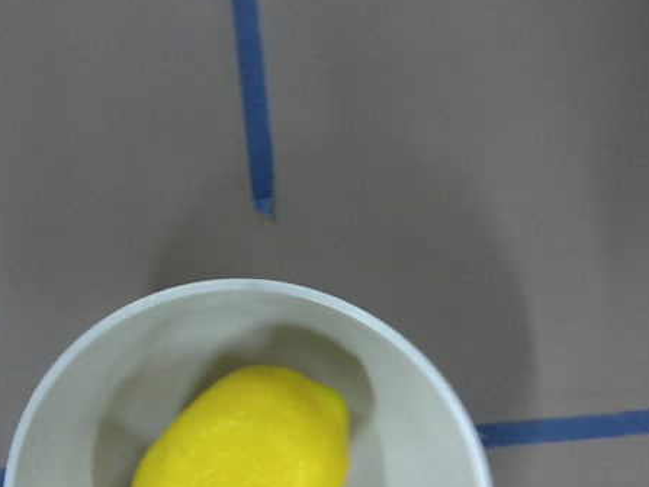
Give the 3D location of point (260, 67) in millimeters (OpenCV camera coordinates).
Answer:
(-25, -68, 267)

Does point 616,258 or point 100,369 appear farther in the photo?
point 616,258

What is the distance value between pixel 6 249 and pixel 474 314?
0.193 metres

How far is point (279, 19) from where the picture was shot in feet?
0.872

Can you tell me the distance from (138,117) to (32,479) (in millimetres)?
142

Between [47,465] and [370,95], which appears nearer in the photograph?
[47,465]

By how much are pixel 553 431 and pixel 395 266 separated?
9.1cm

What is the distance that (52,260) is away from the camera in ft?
0.901

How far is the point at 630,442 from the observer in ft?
0.886

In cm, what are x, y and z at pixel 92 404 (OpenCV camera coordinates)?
(-8.5, 5.9, 24.0)

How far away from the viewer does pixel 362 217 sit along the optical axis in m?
0.269

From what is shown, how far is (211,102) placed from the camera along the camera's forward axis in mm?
268

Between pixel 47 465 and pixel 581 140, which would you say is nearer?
pixel 47 465

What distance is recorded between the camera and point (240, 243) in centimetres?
27.1

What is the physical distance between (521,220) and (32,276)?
0.199 m

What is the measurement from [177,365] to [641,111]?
0.205 m

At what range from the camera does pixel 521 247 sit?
0.877 feet

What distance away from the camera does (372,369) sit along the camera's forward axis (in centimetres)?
26.1

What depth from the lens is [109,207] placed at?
0.272 m

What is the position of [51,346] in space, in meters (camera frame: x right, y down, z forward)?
(-0.115, 0.043, 0.277)
